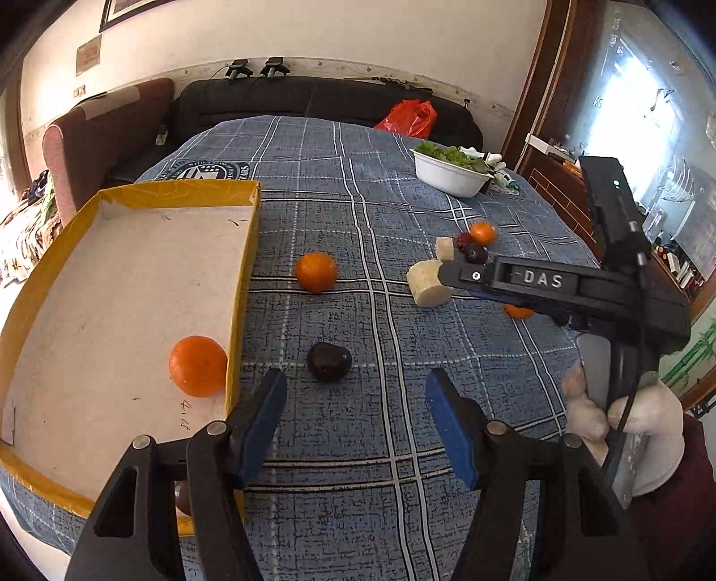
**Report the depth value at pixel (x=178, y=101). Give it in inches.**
roughly 39.9 inches

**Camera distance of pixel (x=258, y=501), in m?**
roughly 0.115 meters

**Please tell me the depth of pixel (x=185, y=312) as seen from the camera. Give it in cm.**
roughly 18.6 centimeters

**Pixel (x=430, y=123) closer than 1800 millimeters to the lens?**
yep

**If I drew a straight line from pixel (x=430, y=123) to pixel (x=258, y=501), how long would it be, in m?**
roughly 1.213 meters

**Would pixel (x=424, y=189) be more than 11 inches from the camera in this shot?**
yep

